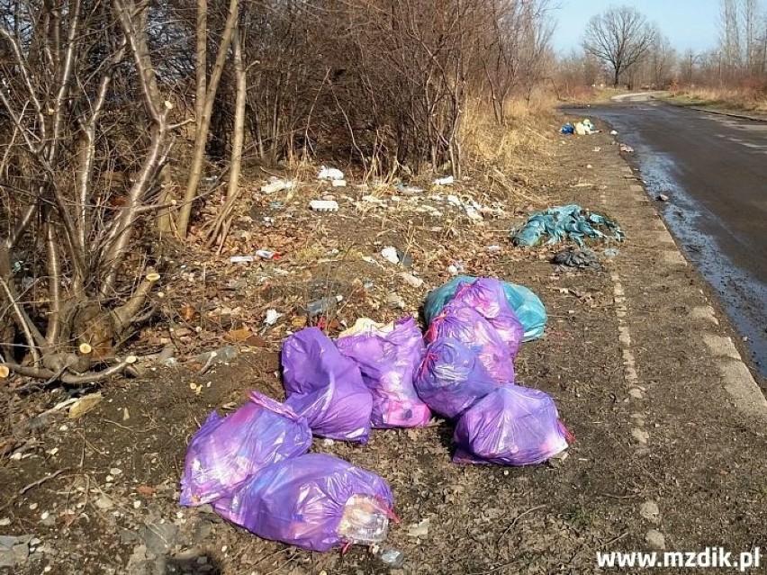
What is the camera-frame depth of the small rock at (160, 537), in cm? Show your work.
Edge pixels: (139, 533), (177, 533)
Physical span across the view ≈ 16.1 cm
Apparent span = 177 - 139 = 38 px
Focal length ≈ 610 px
Distance from the camera = focal length × physical span / apparent span = 610 × 16.1 / 38 = 258.4 cm
